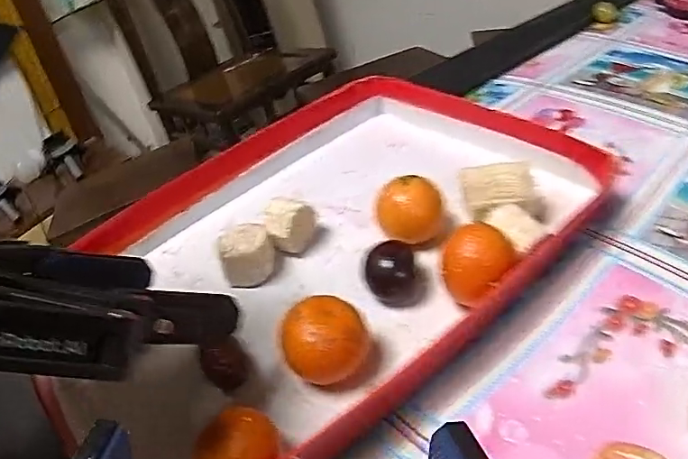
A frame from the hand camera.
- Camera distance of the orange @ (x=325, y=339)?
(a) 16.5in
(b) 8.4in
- (b)
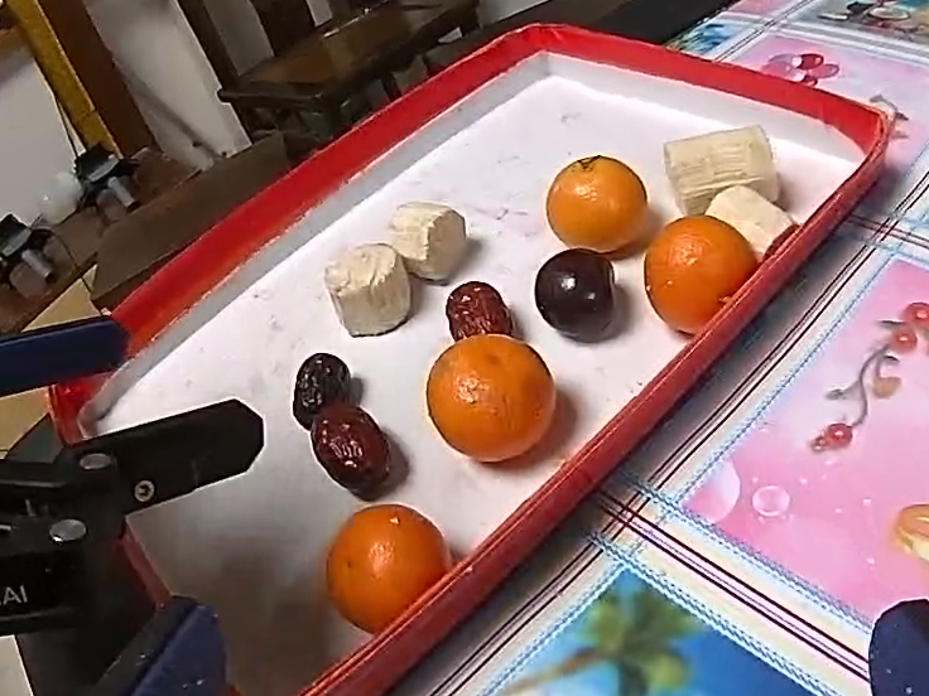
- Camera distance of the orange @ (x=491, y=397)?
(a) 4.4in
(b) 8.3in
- (b)
